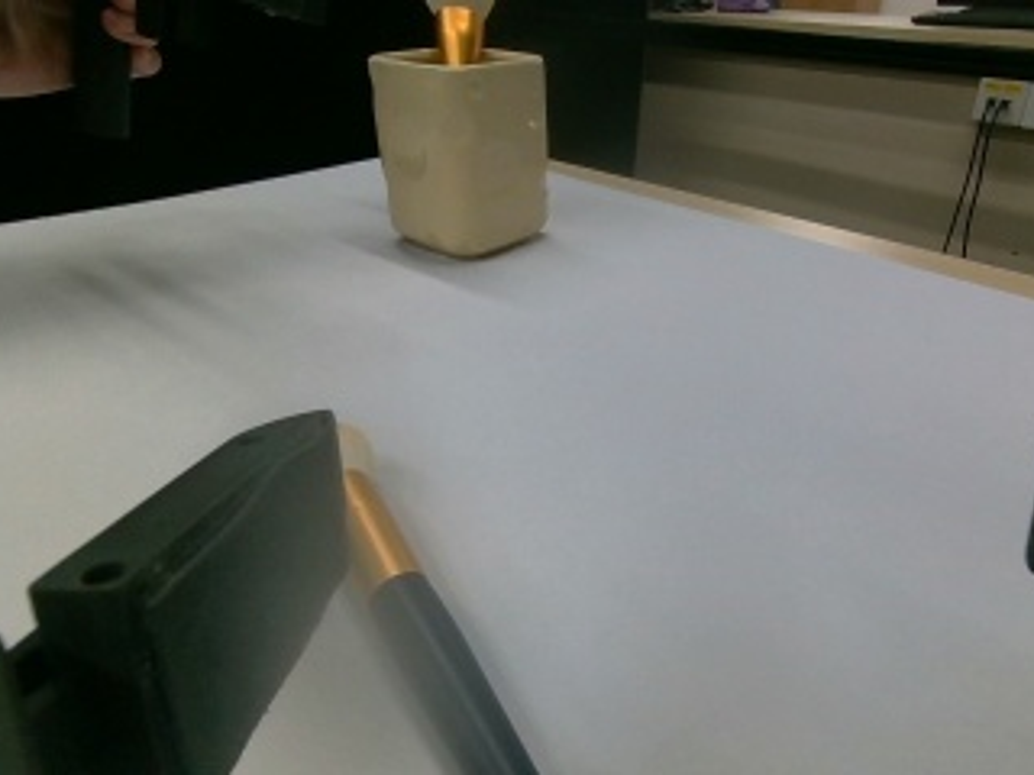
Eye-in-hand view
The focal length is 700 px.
Does `assert z(the cream square cup) <= z(the dark handle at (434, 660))` pass, with z the distance along the camera's optical axis?
Answer:
no
If the cream square cup and the dark handle were slid sideways until both sat on one line of sight from the camera, which would block the view of the other, the cream square cup or the dark handle?
Answer:
the dark handle
